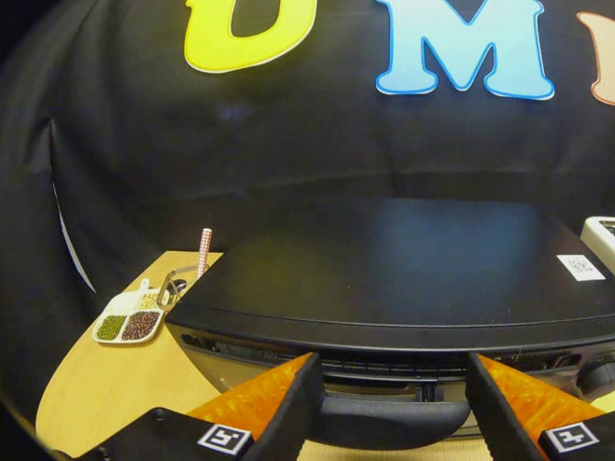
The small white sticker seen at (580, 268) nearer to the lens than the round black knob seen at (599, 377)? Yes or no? no
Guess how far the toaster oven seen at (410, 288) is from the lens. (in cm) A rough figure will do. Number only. 18
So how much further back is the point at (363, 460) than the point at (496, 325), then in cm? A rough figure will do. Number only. 8
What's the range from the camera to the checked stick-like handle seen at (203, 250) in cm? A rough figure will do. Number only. 46
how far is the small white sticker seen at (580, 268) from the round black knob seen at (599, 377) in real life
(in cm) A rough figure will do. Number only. 10
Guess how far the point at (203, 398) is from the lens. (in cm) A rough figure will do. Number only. 32
